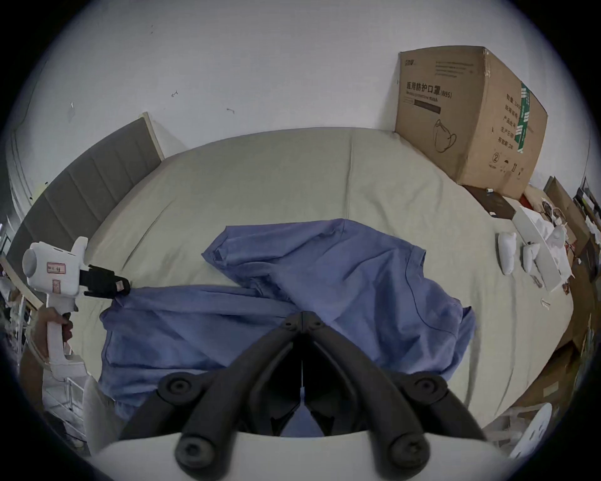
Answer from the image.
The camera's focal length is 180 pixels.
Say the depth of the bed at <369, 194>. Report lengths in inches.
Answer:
Looks like 14.4 inches.
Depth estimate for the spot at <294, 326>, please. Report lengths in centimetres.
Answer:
Its depth is about 9.0 centimetres.
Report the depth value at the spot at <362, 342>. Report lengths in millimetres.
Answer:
172 millimetres from the camera.
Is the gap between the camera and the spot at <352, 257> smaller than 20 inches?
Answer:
yep
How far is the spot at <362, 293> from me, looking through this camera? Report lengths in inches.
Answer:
Approximately 8.2 inches.
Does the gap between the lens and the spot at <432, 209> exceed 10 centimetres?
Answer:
yep
